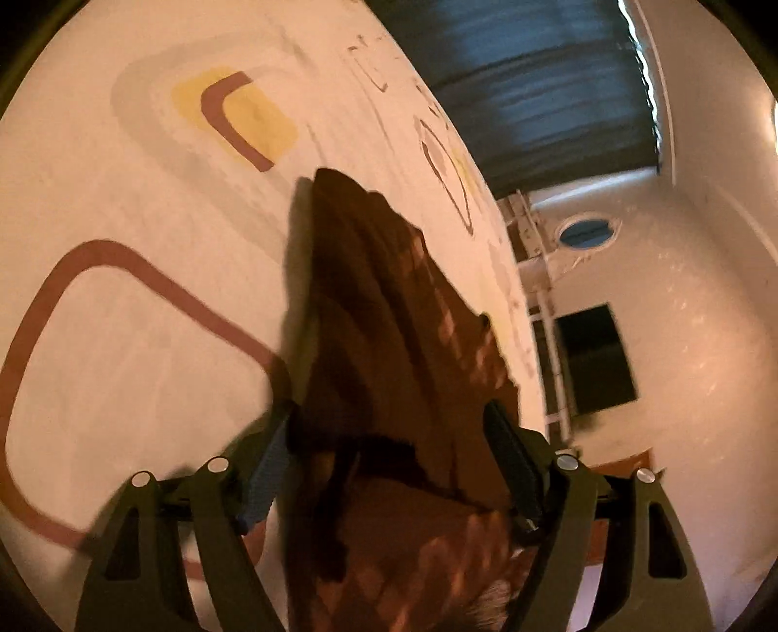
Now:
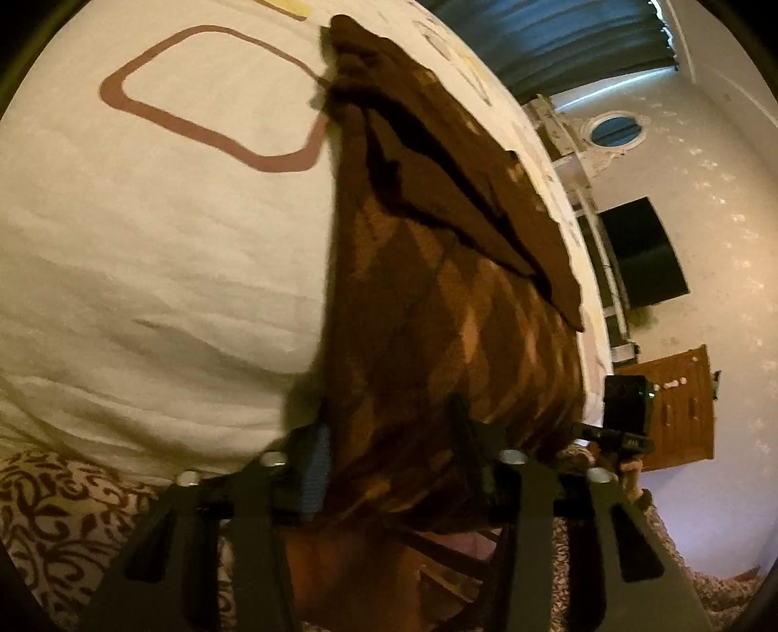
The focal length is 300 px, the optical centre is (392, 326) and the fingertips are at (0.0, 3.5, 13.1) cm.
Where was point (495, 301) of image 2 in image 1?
[428, 579]
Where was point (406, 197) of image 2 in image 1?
[356, 557]
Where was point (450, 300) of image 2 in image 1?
[385, 616]
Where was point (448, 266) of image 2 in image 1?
[388, 594]
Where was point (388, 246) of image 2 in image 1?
[337, 610]
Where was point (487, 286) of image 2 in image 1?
[423, 573]
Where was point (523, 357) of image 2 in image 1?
[447, 598]
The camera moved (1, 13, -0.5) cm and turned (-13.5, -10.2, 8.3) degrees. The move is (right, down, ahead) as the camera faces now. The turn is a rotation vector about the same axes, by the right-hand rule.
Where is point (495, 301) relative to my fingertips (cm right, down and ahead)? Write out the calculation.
In image 1: (428, 579)
Lens distortion: too large to triangulate
Depth by eye ≈ 16.6 cm
Right of the camera ≈ 6.0 cm
Down from the camera ≈ -1.5 cm
From the fingertips = (right, down, depth) - fingertips = (6.0, -1.5, 16.6) - (0.0, 3.5, 13.1) = (6.0, -5.0, 3.5) cm
If I closed now, would that point be between the fingertips? no
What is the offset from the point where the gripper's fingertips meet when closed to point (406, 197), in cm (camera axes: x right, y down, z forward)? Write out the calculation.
In image 1: (356, 557)
Lens distortion: too large to triangulate
Depth by eye ≈ 12.1 cm
Right of the camera ≈ 0.6 cm
Down from the camera ≈ -5.6 cm
From the fingertips = (right, down, depth) - fingertips = (0.6, -5.6, 12.1) - (0.0, 3.5, 13.1) = (0.6, -9.1, -1.0) cm
If I closed now, would that point be between the fingertips? no
